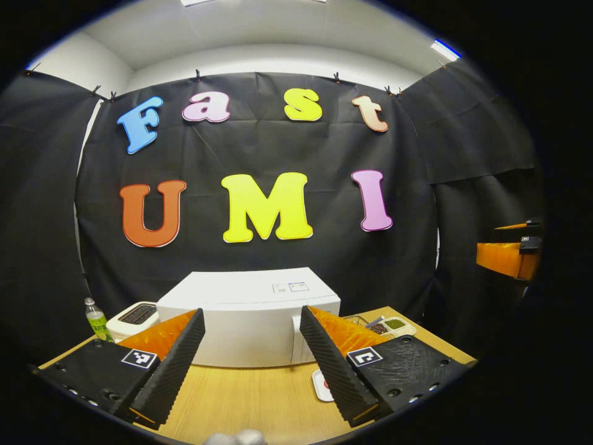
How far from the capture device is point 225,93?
70.9 cm

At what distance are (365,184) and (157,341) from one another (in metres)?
0.882

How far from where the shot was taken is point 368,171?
82.7 centimetres

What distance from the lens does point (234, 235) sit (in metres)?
0.697

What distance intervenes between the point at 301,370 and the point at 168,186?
821 millimetres

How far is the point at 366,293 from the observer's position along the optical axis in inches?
31.05

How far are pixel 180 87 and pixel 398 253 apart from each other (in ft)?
4.625

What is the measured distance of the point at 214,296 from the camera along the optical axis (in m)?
0.367

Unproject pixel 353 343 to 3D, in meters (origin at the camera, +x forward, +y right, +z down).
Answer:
(0.092, 0.037, 0.078)

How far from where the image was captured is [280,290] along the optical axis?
42.1cm

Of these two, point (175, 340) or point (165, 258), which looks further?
point (165, 258)

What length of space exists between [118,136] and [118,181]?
0.888 feet

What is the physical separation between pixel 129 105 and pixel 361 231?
1.313 metres

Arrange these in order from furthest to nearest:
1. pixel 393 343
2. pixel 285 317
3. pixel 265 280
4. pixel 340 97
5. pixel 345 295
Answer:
1. pixel 340 97
2. pixel 345 295
3. pixel 265 280
4. pixel 285 317
5. pixel 393 343

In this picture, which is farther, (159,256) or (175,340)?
(159,256)

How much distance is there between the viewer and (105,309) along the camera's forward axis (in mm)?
462

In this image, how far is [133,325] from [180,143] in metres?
0.766

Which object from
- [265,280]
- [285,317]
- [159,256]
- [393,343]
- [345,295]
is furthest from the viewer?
[345,295]

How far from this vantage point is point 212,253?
26.31 inches

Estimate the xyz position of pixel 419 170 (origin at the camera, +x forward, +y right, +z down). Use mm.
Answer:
(846, 655, -297)

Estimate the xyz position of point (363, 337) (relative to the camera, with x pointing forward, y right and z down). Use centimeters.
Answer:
(9.7, 4.5, 7.8)

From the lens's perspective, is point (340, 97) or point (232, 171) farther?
point (340, 97)

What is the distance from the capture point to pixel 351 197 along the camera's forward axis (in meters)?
0.802
